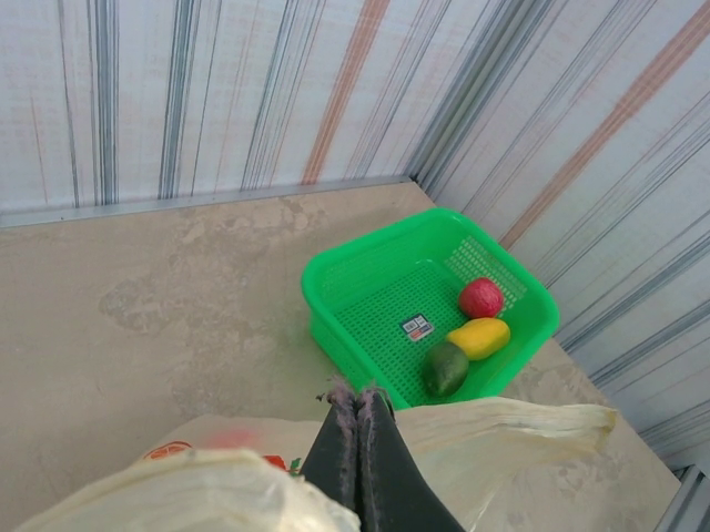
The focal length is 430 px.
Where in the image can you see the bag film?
(521,426)

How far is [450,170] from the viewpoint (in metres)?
0.944

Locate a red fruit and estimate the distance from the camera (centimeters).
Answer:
(479,297), 68.0 centimeters

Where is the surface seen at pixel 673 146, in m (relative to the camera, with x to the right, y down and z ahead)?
(0.482, -0.174, 0.637)

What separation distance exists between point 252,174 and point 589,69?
1.920 ft

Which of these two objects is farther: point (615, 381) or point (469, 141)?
point (469, 141)

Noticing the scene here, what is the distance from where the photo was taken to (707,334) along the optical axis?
64.6cm

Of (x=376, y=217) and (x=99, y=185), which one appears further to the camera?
(x=376, y=217)

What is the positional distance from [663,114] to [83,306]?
0.833 m

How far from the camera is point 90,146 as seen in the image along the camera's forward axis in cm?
54.8

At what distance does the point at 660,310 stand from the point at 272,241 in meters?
0.630

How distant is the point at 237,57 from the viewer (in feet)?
1.856

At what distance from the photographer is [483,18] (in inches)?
29.57

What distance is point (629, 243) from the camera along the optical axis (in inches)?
27.73

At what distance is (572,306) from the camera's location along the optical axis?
795mm

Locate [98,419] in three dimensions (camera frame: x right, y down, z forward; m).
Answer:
(-0.247, 0.153, 0.419)

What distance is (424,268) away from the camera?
75.3cm

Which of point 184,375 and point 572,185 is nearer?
point 184,375

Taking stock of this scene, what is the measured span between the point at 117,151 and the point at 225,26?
0.217 m
